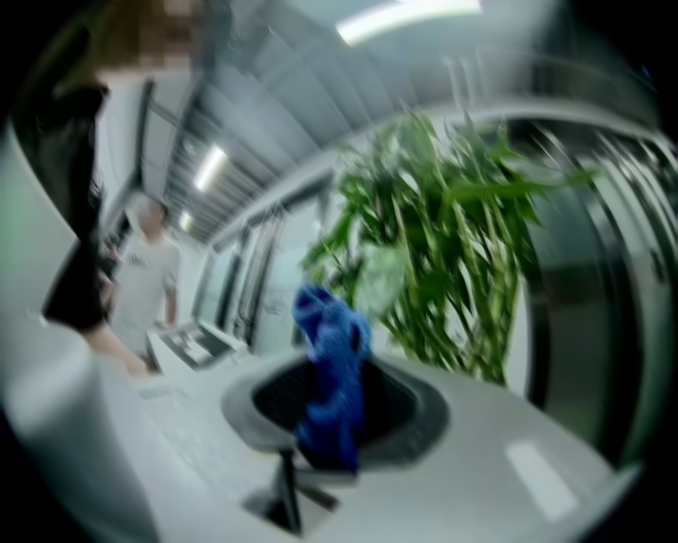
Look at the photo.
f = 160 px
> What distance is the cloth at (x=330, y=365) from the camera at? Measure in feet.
about 0.3 ft
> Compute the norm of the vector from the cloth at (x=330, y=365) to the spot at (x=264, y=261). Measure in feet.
about 5.9 ft
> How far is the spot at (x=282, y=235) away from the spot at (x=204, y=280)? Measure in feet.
about 10.2 ft
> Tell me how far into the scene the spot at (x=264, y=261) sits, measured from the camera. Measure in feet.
about 5.4 ft
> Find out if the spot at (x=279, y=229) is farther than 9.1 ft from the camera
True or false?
false
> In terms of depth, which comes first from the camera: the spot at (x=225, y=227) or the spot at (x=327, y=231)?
the spot at (x=327, y=231)
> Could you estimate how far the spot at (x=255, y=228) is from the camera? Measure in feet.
about 7.5 ft
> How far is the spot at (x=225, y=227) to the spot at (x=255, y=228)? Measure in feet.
about 6.8 ft
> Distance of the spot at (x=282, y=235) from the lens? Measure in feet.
about 5.6 ft
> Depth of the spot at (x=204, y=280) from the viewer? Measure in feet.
about 10.4 ft
